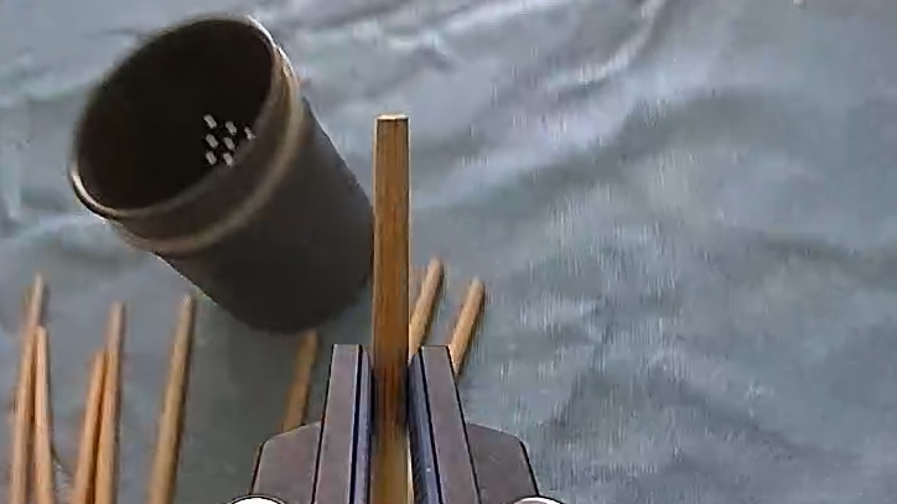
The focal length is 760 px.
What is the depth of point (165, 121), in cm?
27.1
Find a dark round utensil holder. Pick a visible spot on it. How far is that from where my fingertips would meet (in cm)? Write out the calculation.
Where the fingertips would meet: at (383, 380), depth ≈ 12.9 cm
Dark round utensil holder: at (255, 160), depth ≈ 22.1 cm
Forward = object depth - fingertip depth = 22.1 - 12.9 = 9.2 cm
Right of the fingertips ≈ -3.6 cm
Down from the fingertips ≈ -3.9 cm
Distance = sqrt(forward^2 + right^2 + down^2) = sqrt(9.2^2 + (-3.6)^2 + (-3.9)^2) = 10.6 cm
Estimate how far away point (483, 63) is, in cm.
33.7
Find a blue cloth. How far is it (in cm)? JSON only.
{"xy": [731, 193], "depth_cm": 25.8}
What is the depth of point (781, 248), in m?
0.239
